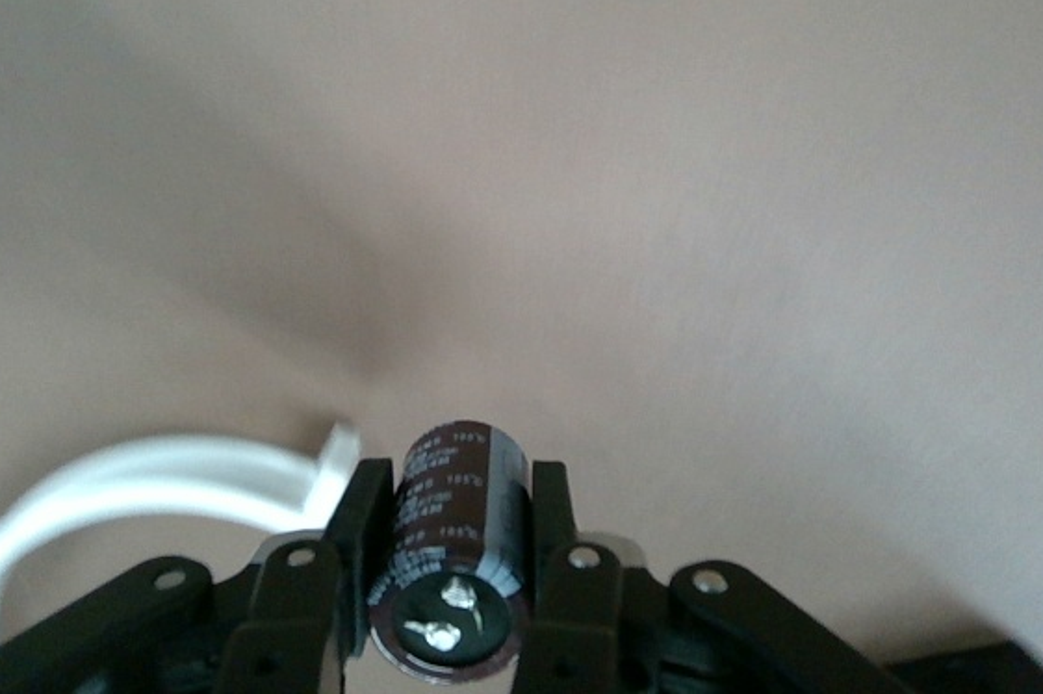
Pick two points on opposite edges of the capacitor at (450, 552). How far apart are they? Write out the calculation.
True size ≈ 2.4 cm
Edges: (390, 552), (526, 552)
Size in the image = 526 - 390 = 136 px
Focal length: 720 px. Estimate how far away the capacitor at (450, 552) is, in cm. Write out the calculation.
Distance = focal length × true size / size in the image = 720 × 2.4 / 136 = 12.7 cm
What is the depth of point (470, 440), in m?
0.155
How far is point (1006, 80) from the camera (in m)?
0.211
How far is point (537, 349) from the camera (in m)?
0.223
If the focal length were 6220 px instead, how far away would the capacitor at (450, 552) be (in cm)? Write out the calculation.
Distance = focal length × true size / size in the image = 6220 × 2.4 / 136 = 109.8 cm
